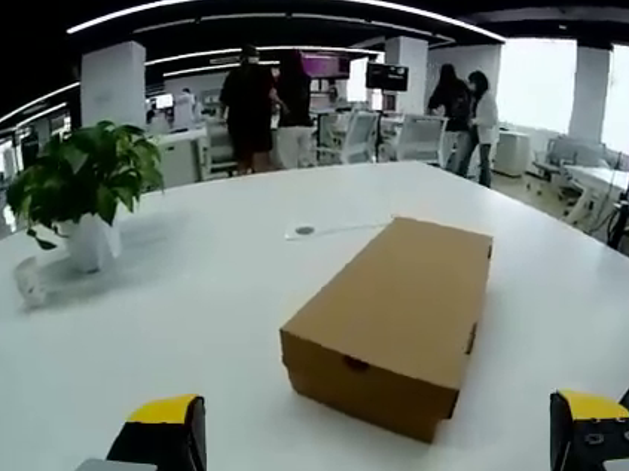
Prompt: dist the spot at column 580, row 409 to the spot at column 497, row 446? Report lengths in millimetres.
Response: roughly 212 mm

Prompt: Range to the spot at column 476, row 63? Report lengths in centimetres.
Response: roughly 514.0 cm

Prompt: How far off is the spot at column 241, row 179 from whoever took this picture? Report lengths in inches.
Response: roughly 44.0 in

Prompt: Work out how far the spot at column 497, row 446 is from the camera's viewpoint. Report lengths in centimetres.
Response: roughly 20.5 cm

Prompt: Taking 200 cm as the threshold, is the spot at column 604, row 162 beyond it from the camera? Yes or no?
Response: yes

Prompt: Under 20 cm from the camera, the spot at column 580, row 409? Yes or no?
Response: yes

